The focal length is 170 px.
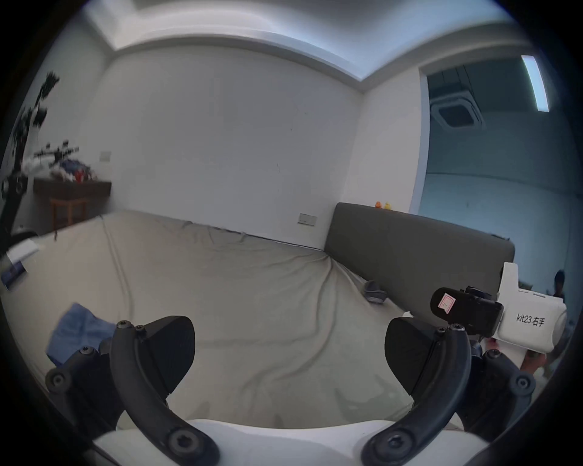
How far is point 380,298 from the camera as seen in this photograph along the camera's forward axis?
2.490ft

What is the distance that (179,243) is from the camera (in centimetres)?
86.0

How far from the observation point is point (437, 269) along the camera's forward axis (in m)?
0.608

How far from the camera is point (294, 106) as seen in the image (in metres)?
1.327

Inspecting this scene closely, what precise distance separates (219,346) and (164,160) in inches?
60.07

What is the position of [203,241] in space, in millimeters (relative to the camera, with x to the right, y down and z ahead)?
(-565, 48, 1010)

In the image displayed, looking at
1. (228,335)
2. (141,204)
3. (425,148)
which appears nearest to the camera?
(228,335)

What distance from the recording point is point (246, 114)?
1.245m

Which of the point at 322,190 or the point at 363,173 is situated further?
the point at 322,190

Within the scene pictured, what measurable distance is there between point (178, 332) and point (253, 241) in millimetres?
1298

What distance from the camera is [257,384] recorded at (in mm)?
271

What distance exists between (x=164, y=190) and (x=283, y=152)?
110.6cm

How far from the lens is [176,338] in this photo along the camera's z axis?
6.3 centimetres

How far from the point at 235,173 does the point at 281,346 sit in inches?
52.23

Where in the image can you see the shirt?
(77,336)

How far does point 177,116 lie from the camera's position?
1.068m

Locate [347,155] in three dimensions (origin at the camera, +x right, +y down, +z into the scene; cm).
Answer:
(56.0, -78.8, 157.2)

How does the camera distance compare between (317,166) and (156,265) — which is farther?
(317,166)
